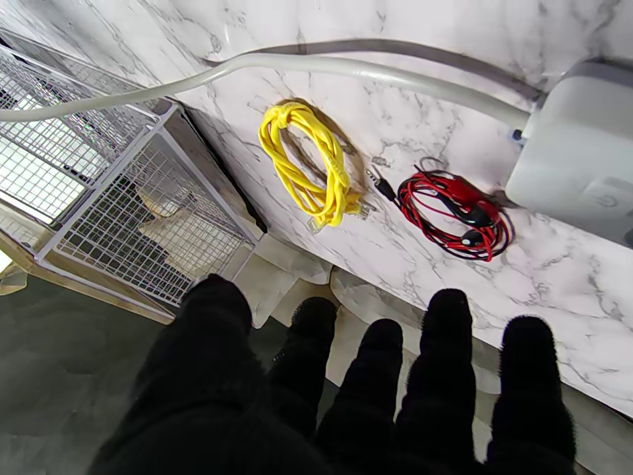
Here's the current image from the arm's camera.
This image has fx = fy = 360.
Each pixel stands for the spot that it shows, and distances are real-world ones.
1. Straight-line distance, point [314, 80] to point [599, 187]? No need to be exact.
15 cm
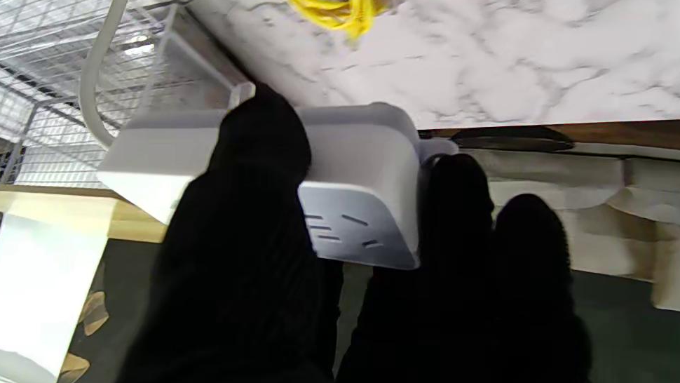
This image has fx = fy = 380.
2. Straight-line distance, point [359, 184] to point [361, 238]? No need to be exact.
3 cm
